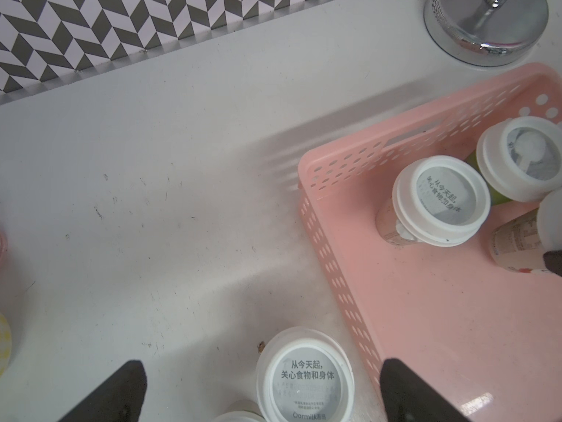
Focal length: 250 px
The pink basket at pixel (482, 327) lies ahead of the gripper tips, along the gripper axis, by 0.114 metres.
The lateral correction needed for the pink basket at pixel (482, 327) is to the right.
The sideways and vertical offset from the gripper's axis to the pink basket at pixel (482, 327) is 0.240 metres to the right and 0.112 metres down.
